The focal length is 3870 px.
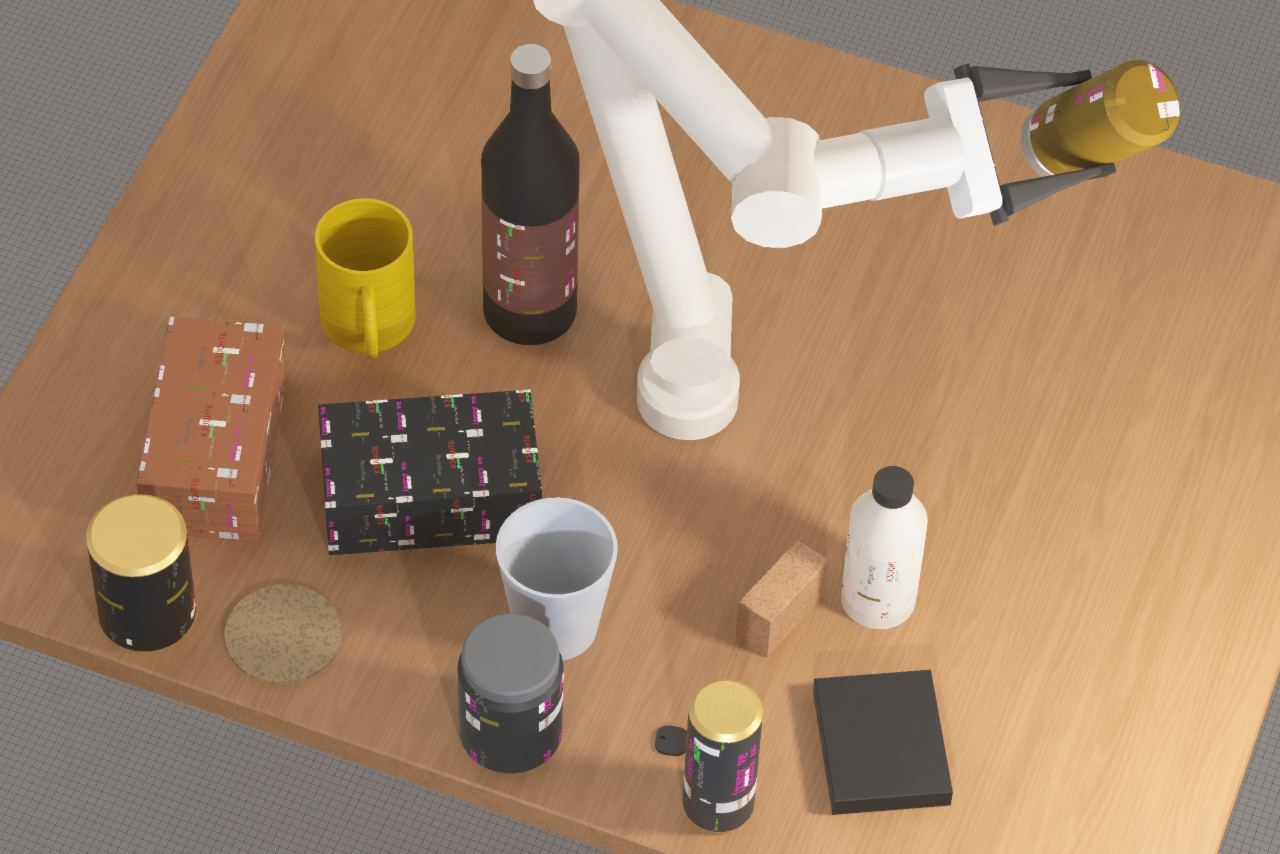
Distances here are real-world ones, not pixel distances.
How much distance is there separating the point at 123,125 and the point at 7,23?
203mm

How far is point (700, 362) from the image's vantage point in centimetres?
298.0

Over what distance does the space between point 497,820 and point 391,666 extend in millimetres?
812

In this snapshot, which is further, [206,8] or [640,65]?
[206,8]

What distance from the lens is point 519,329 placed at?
10.145ft

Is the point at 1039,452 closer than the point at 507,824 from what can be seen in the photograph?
Yes

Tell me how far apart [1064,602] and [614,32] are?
619mm

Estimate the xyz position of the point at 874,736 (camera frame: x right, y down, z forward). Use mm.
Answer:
(174, 230, 2872)

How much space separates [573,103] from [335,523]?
1.639 ft

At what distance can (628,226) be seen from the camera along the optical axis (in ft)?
9.472

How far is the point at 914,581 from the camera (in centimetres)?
292.2

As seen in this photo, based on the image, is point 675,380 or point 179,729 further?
point 179,729

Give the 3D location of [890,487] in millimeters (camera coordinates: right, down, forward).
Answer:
(184, 45, 2845)

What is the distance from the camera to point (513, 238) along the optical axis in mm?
3001

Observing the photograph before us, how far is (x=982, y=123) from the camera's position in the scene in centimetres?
273.1

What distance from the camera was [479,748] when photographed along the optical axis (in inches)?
112.11

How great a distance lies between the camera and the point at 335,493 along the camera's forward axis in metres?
2.936
